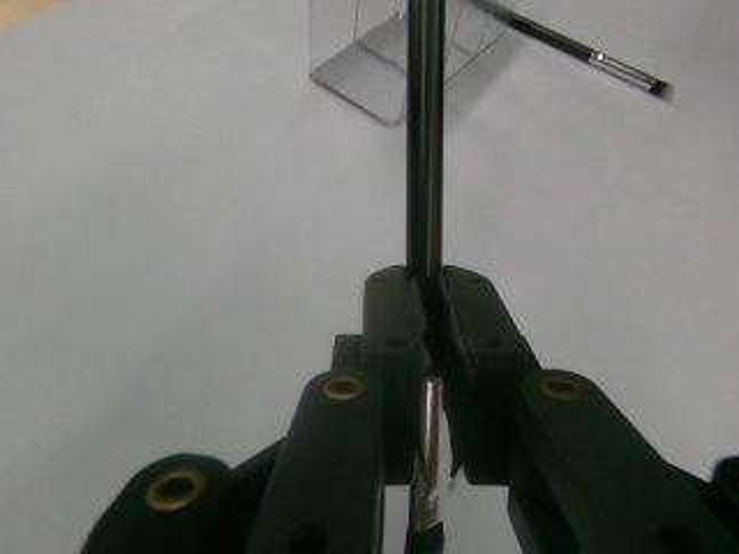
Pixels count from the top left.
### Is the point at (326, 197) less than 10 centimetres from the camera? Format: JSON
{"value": false}

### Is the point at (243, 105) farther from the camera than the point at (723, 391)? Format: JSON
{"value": true}

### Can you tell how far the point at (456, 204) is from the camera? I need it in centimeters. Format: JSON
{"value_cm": 23}

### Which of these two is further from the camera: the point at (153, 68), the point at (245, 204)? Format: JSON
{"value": "point at (153, 68)"}

